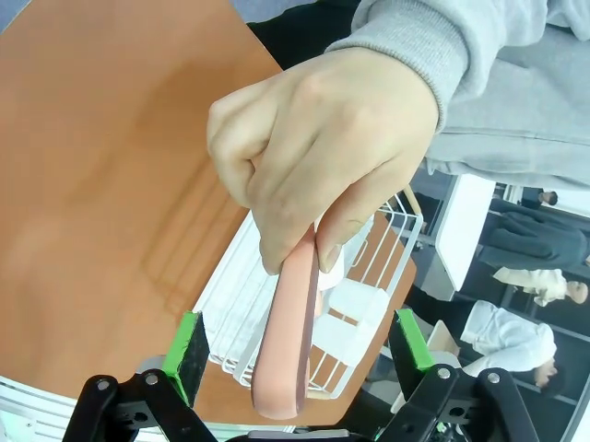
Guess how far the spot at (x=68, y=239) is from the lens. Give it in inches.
Roughly 13.1 inches.

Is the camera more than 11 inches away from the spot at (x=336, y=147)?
No

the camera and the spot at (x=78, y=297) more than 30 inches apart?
No

